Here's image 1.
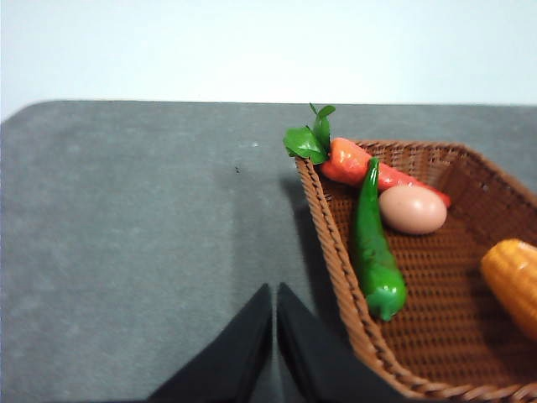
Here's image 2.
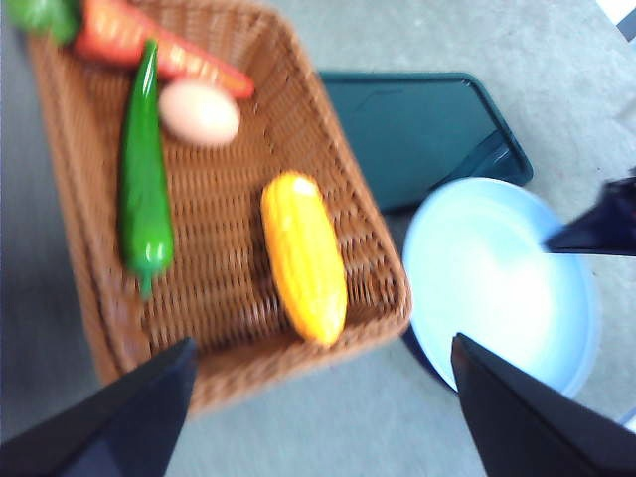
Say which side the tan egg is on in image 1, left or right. right
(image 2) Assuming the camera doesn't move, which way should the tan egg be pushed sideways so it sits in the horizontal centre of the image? right
